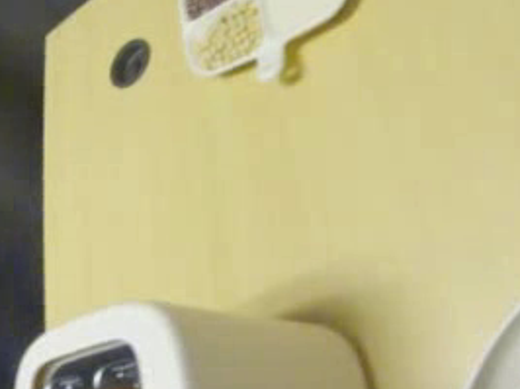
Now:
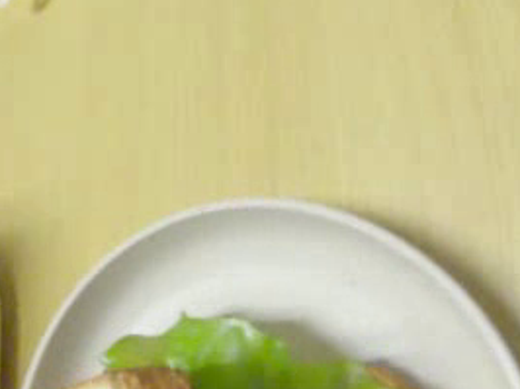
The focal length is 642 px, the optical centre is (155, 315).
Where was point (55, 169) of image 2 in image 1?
[382, 232]
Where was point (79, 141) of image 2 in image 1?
[404, 205]
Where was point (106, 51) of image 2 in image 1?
[403, 122]
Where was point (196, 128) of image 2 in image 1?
out of view
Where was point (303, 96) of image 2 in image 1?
out of view
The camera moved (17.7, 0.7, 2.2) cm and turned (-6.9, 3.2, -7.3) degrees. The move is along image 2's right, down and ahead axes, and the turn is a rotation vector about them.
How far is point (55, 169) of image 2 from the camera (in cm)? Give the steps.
Match in image 1: (382, 232)
Lens distortion: too large to triangulate
Estimated depth: about 33.8 cm
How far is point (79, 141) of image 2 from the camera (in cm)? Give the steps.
Match in image 1: (404, 205)
Lens distortion: too large to triangulate
Estimated depth: about 32.7 cm
